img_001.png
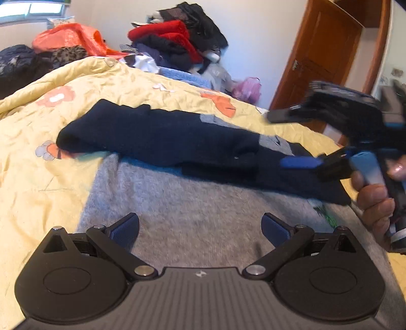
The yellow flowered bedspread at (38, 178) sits 0.136 m from the camera.
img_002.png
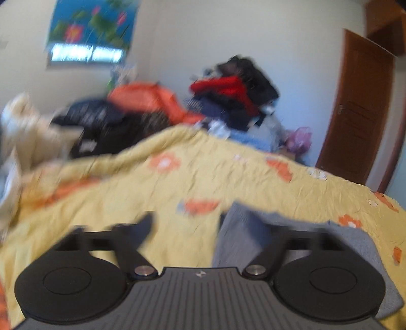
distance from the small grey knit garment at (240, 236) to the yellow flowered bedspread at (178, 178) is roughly 0.224 m
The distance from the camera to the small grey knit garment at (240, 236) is 0.322 m.
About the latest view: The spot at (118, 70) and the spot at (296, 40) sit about 2.186 m from each other.
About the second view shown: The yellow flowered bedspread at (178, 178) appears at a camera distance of 0.476 m.
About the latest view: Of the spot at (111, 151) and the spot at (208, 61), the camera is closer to the spot at (111, 151).
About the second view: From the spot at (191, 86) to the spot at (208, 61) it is 0.706 m.
